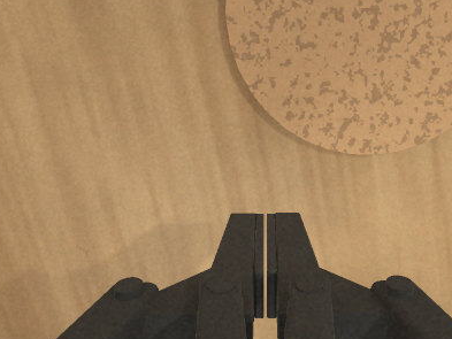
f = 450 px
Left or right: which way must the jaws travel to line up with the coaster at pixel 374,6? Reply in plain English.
The side of the gripper that the coaster is on is the right.
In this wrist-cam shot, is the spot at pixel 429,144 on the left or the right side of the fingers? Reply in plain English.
From the hand's current position, the spot at pixel 429,144 is to the right.
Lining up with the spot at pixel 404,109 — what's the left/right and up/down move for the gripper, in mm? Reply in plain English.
Aligning the claw with the spot at pixel 404,109 in the gripper's frame takes 43mm right and 23mm up.
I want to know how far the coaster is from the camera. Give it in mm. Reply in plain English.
The coaster is at a depth of 131mm.
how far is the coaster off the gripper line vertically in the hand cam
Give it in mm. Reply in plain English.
On the wrist cam picture, the coaster is away from where the fingers aim, vertically, by 53mm up.
